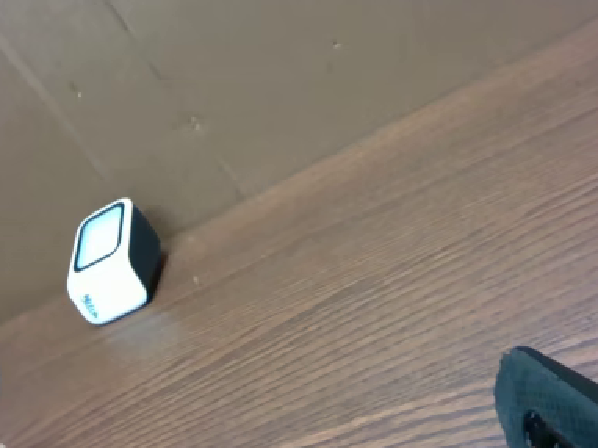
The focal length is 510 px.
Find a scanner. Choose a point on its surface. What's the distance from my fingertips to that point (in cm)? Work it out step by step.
Where the fingertips would meet: pixel (255, 370), depth ~ 9.5 cm
Scanner: pixel (113, 263), depth ~ 55.9 cm
Ahead = object depth - fingertip depth = 55.9 - 9.5 = 46.4 cm
Right of the fingertips ~ -15.8 cm
Down from the fingertips ~ 5.3 cm
Total distance = sqrt(ahead**2 + right**2 + down**2) = sqrt(46.4**2 + (-15.8)**2 + 5.3**2) = 49.3 cm
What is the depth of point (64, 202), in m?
0.697
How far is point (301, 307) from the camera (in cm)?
41.7
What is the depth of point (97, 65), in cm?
60.2
